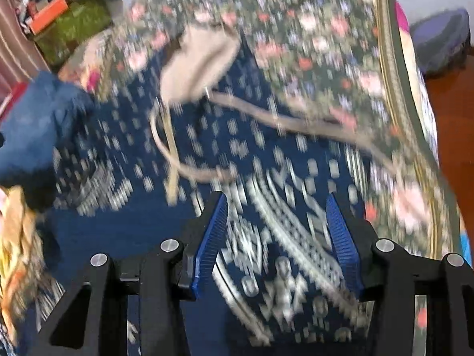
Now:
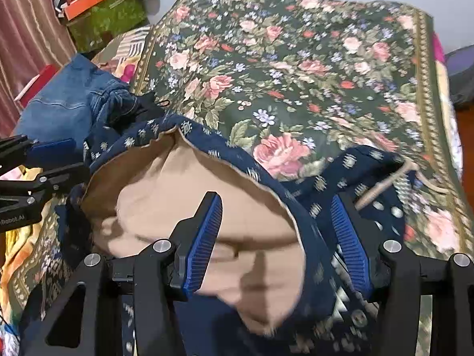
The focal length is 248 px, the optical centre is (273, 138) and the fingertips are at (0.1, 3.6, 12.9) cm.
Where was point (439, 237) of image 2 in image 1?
[406, 213]
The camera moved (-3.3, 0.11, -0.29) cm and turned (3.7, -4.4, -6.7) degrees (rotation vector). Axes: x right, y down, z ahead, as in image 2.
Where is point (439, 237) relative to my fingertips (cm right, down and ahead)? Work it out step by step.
In image 1: (406, 213)
Lens distortion: too large to triangulate
Estimated depth: about 20.0 cm
Right of the camera: about 17.2 cm
Down from the camera: about 10.3 cm
From the fingertips = (right, down, depth) - fingertips = (17.2, 10.3, 20.0) - (0.1, 3.6, 12.9) = (17.1, 6.7, 7.1) cm
Between the fingers? no
